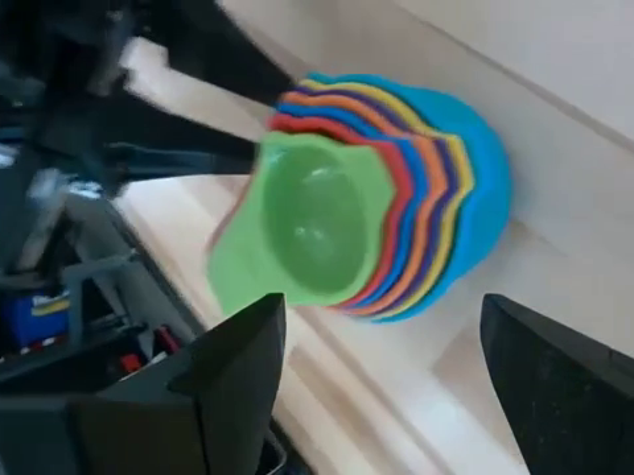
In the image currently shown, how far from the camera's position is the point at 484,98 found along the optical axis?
16.0 centimetres

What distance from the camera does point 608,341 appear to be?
14.7 cm

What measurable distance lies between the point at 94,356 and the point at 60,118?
8.876ft

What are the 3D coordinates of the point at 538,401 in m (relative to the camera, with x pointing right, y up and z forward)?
(0.042, -0.031, 0.078)

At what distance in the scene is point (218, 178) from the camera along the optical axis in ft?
0.989

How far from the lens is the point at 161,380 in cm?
6.4

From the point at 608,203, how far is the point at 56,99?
19.0cm

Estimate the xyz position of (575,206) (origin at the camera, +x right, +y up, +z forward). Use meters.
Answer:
(0.092, 0.011, 0.146)

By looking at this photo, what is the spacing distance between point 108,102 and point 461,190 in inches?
4.79

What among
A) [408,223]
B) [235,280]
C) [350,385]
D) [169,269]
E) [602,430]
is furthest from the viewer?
[169,269]

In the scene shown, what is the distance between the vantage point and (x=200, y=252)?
13.51 inches

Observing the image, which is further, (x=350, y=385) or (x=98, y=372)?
(x=98, y=372)

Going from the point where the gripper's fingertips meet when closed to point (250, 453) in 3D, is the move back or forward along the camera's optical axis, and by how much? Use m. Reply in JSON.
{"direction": "back", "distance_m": 0.024}

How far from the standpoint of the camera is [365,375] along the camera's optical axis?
0.797 ft

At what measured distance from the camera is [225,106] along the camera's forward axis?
277mm

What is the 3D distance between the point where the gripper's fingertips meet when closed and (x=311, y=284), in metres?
0.041

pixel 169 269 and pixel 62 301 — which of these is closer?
pixel 169 269

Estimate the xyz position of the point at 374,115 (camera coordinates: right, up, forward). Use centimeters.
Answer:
(1.7, 3.7, 12.8)

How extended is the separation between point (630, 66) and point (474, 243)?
0.072 meters

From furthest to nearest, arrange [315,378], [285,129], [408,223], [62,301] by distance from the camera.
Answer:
[62,301] → [315,378] → [285,129] → [408,223]

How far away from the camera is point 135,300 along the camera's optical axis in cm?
275.3

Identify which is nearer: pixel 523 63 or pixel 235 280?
pixel 523 63

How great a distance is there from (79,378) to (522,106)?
2677 mm

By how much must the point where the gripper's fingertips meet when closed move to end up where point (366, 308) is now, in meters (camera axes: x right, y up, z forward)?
(-0.001, -0.003, 0.033)

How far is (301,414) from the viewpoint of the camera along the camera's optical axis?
296mm

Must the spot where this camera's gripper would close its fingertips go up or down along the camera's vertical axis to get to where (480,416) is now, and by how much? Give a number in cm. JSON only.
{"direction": "down", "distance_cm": 6.4}

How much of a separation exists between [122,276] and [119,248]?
0.258 m
